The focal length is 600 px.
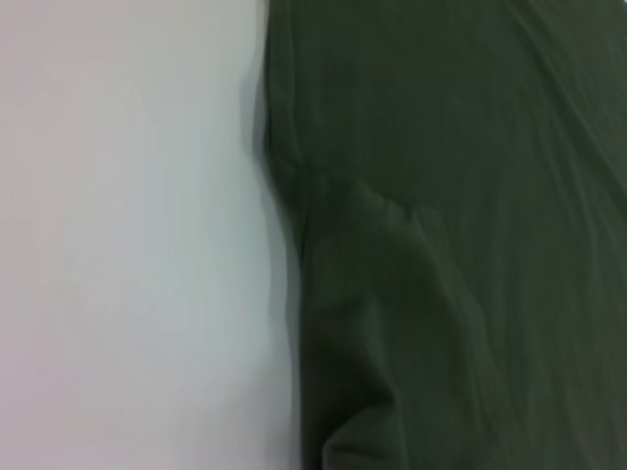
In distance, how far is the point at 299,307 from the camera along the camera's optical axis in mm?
244

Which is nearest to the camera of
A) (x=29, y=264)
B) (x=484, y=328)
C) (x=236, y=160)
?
(x=29, y=264)

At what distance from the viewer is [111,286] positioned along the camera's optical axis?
0.203 meters

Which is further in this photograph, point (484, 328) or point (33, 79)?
point (484, 328)

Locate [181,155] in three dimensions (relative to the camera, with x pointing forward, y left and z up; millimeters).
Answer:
(240, 50, 34)

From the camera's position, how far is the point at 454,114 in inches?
14.39

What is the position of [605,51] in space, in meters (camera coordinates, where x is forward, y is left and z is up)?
(0.551, -0.273, 0.171)

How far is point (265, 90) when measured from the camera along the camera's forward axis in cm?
28.2

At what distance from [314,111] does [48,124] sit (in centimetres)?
12.4

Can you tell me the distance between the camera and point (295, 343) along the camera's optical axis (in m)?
0.236

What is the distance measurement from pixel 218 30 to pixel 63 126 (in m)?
0.098

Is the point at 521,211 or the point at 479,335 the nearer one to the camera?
the point at 479,335

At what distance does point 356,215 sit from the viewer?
259 millimetres

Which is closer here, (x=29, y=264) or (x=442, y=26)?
(x=29, y=264)

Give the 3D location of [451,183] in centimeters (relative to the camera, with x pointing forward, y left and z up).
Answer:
(33.5, -8.1, 3.1)

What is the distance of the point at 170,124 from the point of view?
243 mm

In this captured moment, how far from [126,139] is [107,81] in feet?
0.083

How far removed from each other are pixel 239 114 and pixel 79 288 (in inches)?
4.34

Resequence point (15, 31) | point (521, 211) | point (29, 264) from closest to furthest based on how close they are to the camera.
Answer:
point (29, 264) → point (15, 31) → point (521, 211)

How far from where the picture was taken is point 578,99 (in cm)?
47.6

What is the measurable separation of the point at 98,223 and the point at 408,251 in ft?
0.438

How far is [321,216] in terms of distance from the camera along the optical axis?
0.841 feet

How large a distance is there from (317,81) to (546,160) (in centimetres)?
19.1
